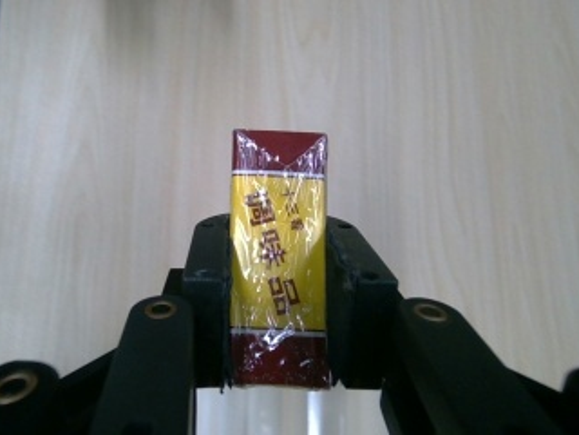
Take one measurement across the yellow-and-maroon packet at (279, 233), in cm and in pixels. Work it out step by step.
True span ≈ 5.6 cm
Opposite edges: (279, 133), (279, 385)
Span in pixels = 385 - 133 = 252 px
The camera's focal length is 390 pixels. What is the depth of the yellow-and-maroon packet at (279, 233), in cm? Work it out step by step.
Distance from the camera = focal length × true span / span in pixels = 390 × 5.6 / 252 = 8.7 cm
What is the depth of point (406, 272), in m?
0.31
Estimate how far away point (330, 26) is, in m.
0.33
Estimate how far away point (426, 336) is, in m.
0.06
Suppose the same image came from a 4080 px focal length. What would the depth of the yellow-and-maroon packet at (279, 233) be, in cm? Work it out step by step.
Distance from the camera = focal length × true span / span in pixels = 4080 × 5.6 / 252 = 90.7 cm
